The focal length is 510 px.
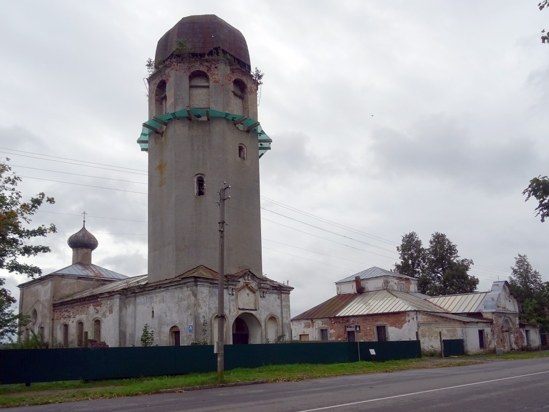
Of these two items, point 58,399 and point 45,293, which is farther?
point 45,293

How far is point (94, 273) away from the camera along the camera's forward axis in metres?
39.4

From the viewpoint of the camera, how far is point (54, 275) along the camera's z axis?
120ft

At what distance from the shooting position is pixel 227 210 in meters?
27.7

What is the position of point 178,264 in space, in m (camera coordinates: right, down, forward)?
(-4.98, 3.01, 26.33)

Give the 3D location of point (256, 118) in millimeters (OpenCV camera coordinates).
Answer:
(-1079, -5231, 30531)

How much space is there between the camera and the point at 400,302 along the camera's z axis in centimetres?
3816

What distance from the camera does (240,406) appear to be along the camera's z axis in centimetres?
1166

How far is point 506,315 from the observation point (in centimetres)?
4250

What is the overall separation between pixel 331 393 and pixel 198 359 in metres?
9.61

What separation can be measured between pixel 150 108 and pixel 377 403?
77.2 feet

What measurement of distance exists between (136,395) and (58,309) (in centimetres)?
2165

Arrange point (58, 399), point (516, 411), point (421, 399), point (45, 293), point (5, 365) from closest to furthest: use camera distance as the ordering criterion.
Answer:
point (516, 411) → point (421, 399) → point (58, 399) → point (5, 365) → point (45, 293)

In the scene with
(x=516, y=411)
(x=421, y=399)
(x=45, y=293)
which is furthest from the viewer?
(x=45, y=293)

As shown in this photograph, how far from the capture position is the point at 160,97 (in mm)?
30374

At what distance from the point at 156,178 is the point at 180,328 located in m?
9.01

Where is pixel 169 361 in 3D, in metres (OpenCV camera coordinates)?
(-4.45, 6.58, 21.58)

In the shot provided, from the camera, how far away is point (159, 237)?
2781 cm

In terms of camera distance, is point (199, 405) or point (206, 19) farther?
point (206, 19)

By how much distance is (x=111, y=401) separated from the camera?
49.5 feet

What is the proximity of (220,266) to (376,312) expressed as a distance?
21.8m

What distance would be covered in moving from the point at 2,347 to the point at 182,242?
11.7 meters
